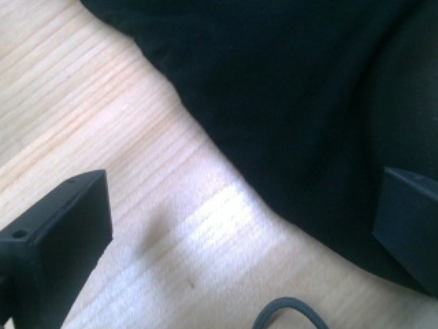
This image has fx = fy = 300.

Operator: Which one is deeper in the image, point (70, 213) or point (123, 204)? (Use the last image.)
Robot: point (123, 204)
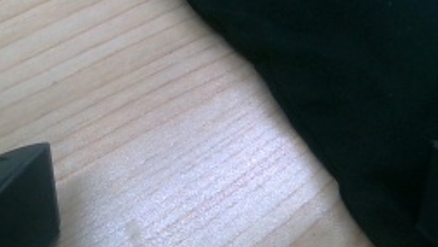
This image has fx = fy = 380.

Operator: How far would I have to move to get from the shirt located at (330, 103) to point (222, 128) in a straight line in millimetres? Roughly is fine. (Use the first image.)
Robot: roughly 43 mm
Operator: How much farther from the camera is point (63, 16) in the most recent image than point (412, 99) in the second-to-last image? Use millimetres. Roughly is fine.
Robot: 26 mm
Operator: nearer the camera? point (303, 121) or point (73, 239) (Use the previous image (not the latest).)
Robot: point (73, 239)
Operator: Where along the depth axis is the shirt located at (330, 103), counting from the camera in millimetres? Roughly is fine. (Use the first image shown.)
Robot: roughly 106 mm
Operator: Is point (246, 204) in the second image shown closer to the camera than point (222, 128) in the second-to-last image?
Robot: yes
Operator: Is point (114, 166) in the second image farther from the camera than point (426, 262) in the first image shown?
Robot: yes
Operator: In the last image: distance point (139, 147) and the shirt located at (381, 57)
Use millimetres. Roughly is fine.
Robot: roughly 72 mm
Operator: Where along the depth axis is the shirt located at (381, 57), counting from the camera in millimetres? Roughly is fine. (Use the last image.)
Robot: roughly 107 mm
